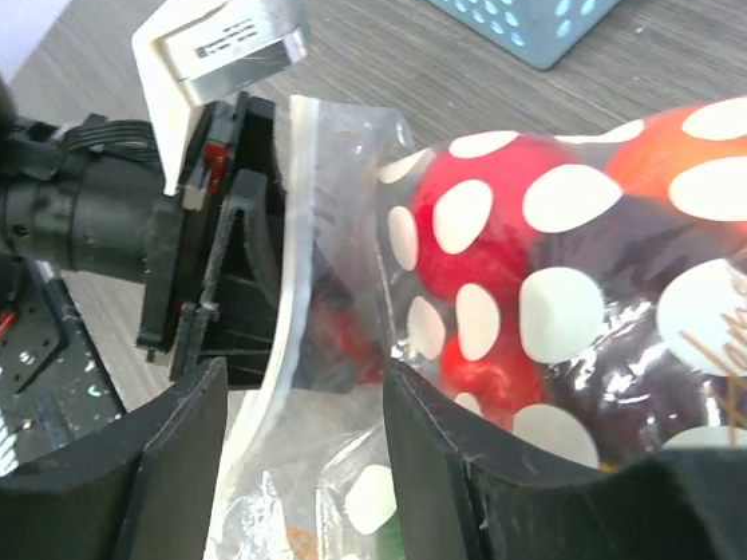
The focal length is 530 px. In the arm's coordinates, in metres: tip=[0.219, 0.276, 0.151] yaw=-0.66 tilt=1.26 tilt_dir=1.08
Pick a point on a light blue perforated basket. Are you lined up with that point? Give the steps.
Light blue perforated basket: at (537, 19)
Where the gripper would land if lowered vertically: (434, 424)
Gap right in the image ≈ 0.079 m
Gap up in the image ≈ 0.175 m
Image right, in the arm's axes = (cos(yaw), sin(yaw)) = (cos(-0.66), sin(-0.66)) = (0.790, -0.613)
Image up, in the arm's axes = (-sin(yaw), cos(yaw)) = (0.613, 0.790)
Move = gap right × image right + gap up × image up = 0.079 × (0.790, -0.613) + 0.175 × (0.613, 0.790) = (0.170, 0.090) m
New position = tip + move = (0.219, 0.276) + (0.170, 0.090) = (0.389, 0.366) m
Distance to move = √(0.170² + 0.090²) = 0.192 m
Lined up (within 0.02 m)? 0.192 ≥ 0.02, so no
